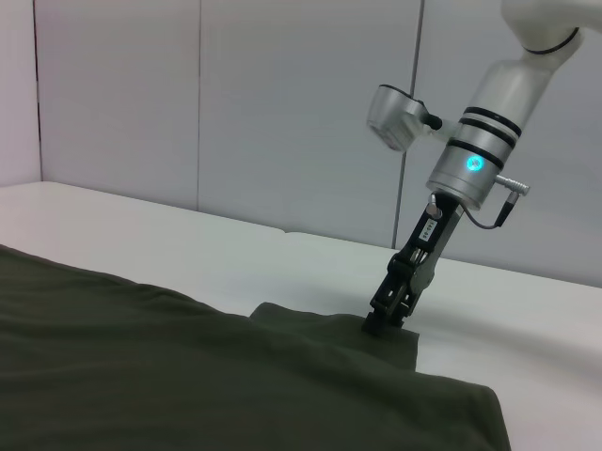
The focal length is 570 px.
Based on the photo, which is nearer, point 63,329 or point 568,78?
point 63,329

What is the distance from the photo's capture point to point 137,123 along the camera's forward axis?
3.410ft

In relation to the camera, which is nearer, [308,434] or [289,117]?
[308,434]

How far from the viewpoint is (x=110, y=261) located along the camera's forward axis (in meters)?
0.743

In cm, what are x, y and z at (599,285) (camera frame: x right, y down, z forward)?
(40.9, 7.5, 77.7)

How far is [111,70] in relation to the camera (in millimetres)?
1038

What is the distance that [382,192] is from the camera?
872mm

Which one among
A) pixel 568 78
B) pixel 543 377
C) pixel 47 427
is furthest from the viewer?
pixel 568 78

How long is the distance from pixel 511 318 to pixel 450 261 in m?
0.201

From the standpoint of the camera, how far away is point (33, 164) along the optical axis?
1138 mm

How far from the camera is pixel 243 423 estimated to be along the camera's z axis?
0.419 m

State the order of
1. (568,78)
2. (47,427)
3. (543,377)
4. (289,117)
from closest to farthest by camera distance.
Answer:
(47,427)
(543,377)
(568,78)
(289,117)

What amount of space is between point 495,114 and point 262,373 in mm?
309

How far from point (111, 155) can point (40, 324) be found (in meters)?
0.587

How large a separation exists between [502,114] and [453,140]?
47 millimetres

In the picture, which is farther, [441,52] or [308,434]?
[441,52]

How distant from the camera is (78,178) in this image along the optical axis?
112.6cm

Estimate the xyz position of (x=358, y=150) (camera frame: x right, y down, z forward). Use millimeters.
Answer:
(98, -120, 874)

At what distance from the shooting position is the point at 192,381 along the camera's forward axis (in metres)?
0.470

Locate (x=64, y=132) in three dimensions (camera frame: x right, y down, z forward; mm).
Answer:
(-444, -186, 1115)

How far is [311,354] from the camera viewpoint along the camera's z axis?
20.07 inches

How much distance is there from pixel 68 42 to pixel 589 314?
96.2 cm

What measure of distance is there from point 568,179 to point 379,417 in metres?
0.492
